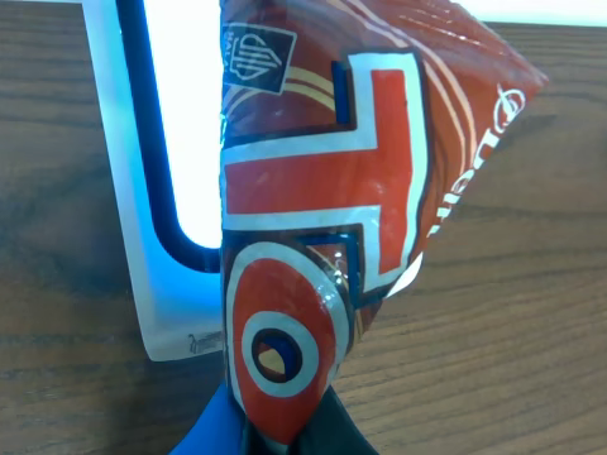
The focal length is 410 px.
Is the point at (464, 411) farther from the camera than the point at (497, 219), or is it the other way around?
=> point at (497, 219)
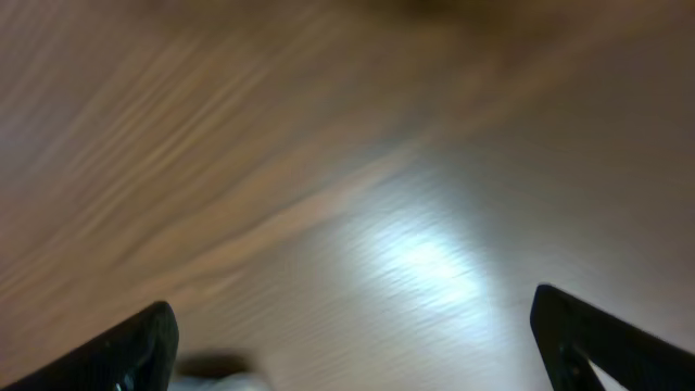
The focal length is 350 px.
Is the point at (175, 242) farther from the camera than the point at (268, 22), or is it the other way around?
=> point at (175, 242)
